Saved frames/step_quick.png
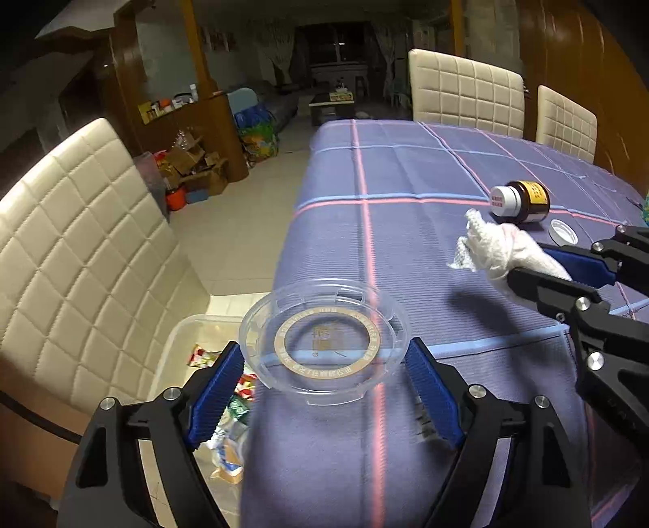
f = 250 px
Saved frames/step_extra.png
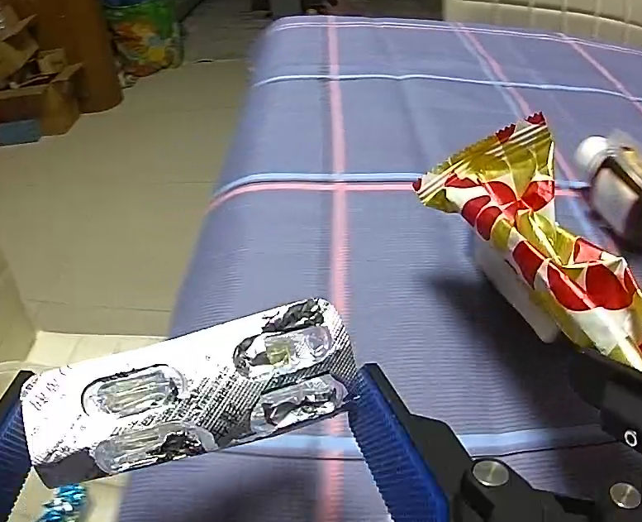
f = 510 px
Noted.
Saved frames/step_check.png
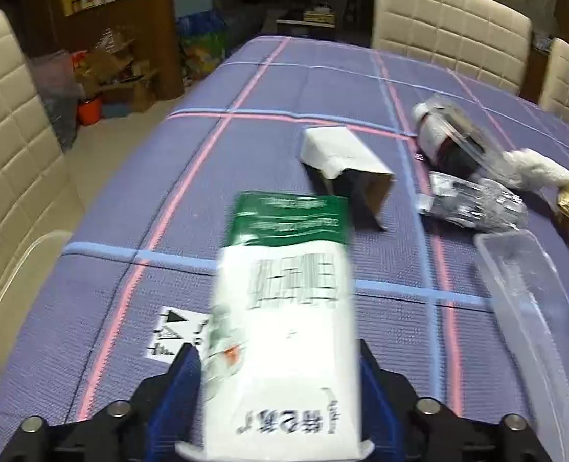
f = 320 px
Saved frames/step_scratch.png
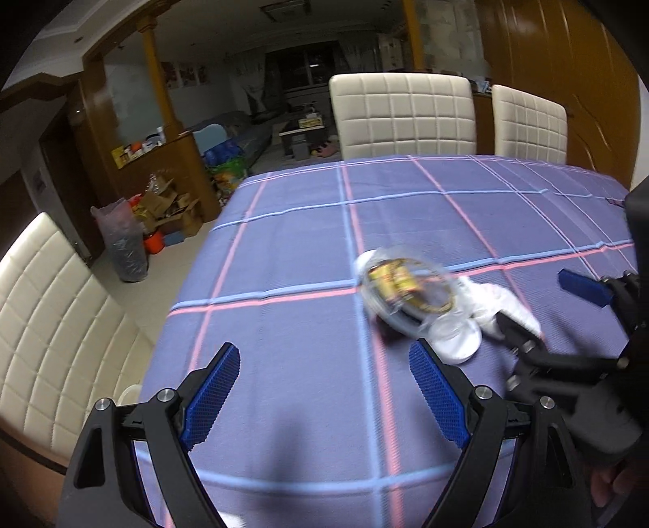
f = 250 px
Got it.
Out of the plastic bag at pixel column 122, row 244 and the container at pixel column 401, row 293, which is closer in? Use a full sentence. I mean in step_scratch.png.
Looking at the plastic bag at pixel column 122, row 244 and the container at pixel column 401, row 293, the camera sits closer to the container.
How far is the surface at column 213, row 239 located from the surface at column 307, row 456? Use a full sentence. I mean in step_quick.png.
The estimated distance from the surface at column 307, row 456 to the surface at column 213, row 239 is 65.0 inches.
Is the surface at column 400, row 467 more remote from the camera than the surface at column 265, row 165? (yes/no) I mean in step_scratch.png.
no
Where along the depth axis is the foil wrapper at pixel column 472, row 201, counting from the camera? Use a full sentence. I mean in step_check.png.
The foil wrapper at pixel column 472, row 201 is at a depth of 6.4 inches.
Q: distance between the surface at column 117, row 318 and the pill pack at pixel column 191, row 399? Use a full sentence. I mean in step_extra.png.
The vector from the surface at column 117, row 318 to the pill pack at pixel column 191, row 399 has a length of 48.3 inches.
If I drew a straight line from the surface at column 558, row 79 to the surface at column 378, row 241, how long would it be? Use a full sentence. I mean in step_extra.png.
The distance of the surface at column 558, row 79 from the surface at column 378, row 241 is about 12.9 inches.
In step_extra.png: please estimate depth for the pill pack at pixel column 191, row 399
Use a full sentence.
The pill pack at pixel column 191, row 399 lies at roughly 3.9 inches from the camera.
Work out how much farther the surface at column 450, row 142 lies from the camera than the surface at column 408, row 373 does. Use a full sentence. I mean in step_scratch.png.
The distance from the camera to the surface at column 450, row 142 exceeds that to the surface at column 408, row 373 by 15.1 inches.
